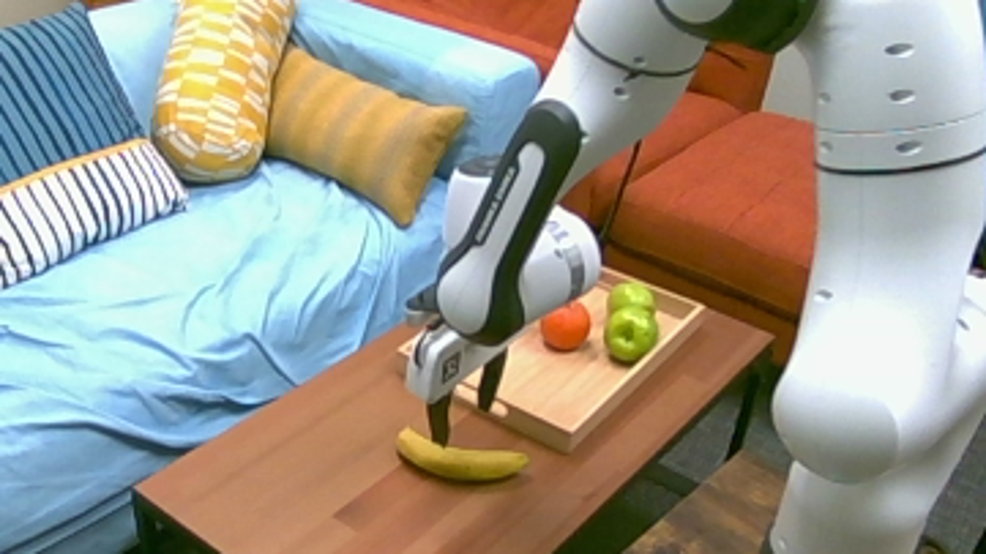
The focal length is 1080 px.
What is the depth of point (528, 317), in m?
1.037
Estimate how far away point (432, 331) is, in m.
1.150
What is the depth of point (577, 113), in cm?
90.4
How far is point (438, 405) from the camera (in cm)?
123.5
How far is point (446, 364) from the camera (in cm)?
118.3
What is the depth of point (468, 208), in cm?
109.7
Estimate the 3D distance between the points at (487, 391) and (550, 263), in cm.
30.6
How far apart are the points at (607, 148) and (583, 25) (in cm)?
10.6
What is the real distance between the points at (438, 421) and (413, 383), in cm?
9.3
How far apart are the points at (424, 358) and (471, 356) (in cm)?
7.7
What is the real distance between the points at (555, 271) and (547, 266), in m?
0.011
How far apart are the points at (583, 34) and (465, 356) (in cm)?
42.1
